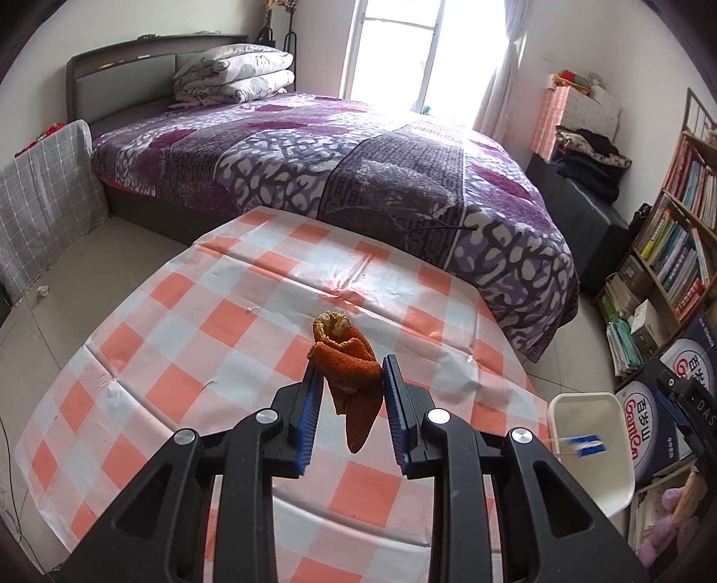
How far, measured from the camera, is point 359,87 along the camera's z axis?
2.008 m

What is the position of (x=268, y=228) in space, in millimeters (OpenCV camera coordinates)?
(-150, -121, 462)

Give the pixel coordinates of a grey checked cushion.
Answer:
(41,211)

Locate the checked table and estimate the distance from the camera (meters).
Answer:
[215,341], 0.297 meters

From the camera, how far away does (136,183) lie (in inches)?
25.22

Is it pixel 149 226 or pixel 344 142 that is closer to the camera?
pixel 344 142

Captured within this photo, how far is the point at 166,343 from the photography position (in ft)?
0.917

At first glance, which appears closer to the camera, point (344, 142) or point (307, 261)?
point (307, 261)

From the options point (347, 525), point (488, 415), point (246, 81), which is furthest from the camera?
point (246, 81)

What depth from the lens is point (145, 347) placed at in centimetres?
26.7

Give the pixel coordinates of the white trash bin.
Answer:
[596,467]

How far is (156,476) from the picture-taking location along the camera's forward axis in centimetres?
4.5

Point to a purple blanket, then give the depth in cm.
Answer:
[359,162], 52.0 cm

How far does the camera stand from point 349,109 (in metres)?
1.158

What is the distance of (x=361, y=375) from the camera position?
0.104 m

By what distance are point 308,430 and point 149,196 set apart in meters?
0.985

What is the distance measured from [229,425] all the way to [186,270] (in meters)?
0.245

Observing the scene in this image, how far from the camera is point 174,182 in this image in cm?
59.2

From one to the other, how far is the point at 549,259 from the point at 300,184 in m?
0.505

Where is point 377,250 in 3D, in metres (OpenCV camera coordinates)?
(0.041, -0.078, 0.462)

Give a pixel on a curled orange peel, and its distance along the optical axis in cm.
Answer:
[347, 368], 10.3 cm

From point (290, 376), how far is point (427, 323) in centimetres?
19.0
